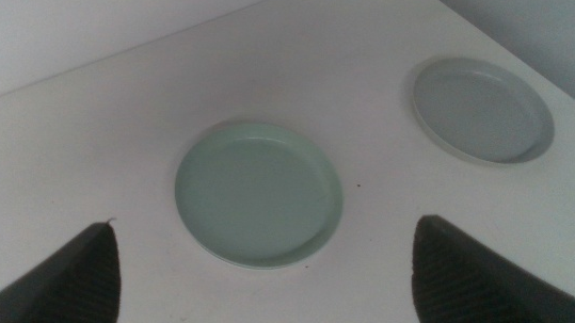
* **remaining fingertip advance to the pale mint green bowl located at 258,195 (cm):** 37
